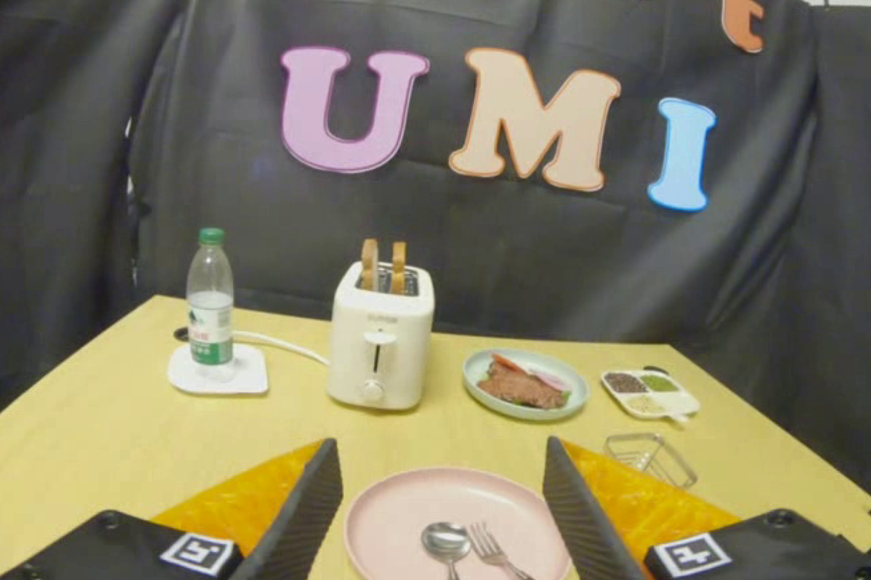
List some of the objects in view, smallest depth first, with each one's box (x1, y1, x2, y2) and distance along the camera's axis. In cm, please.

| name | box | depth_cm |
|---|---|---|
| plastic bottle | [185, 227, 234, 376] | 47.0 |
| white toaster | [326, 262, 436, 410] | 49.0 |
| white square coaster | [166, 343, 268, 395] | 54.1 |
| steak | [477, 364, 567, 410] | 60.8 |
| white divided sauce dish | [601, 370, 701, 420] | 67.3 |
| colorful letter | [281, 47, 429, 173] | 81.9 |
| colorful letter | [447, 48, 621, 192] | 84.8 |
| colorful letter | [647, 97, 717, 212] | 93.7 |

